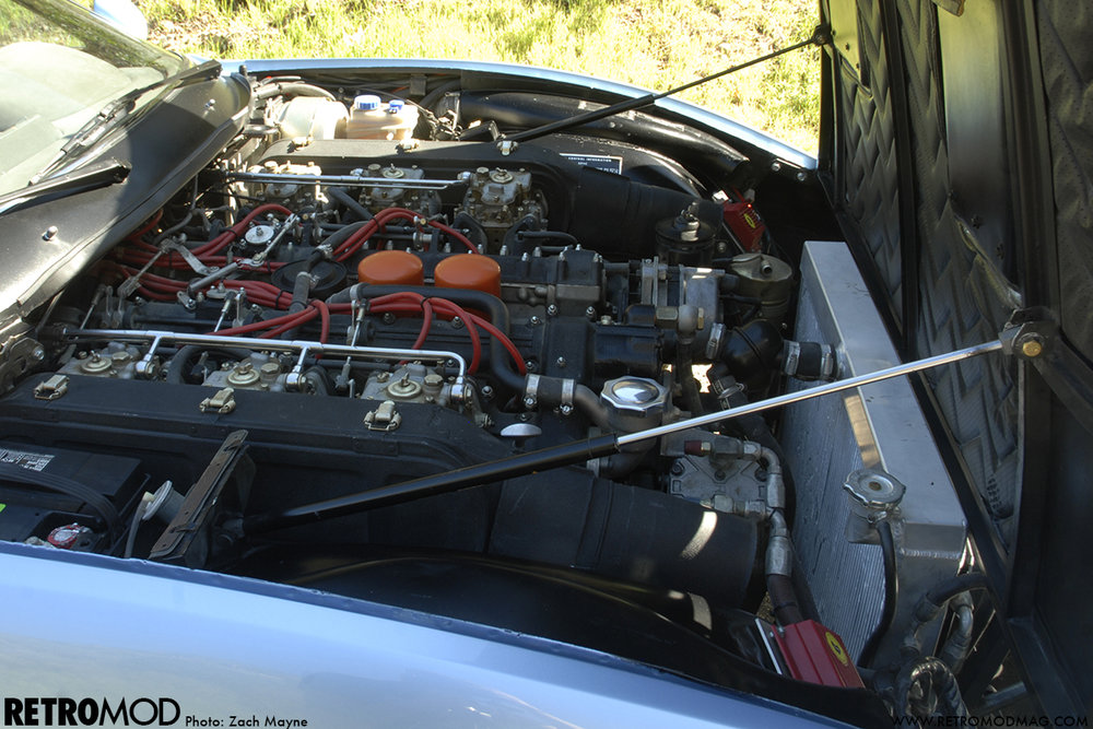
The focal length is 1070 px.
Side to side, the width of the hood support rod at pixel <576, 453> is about 2 centimetres.
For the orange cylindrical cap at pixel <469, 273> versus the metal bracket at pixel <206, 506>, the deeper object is the orange cylindrical cap.
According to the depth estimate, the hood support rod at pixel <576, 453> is 102 centimetres from the camera.
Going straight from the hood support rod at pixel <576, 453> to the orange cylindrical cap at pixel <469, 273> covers 46 centimetres.
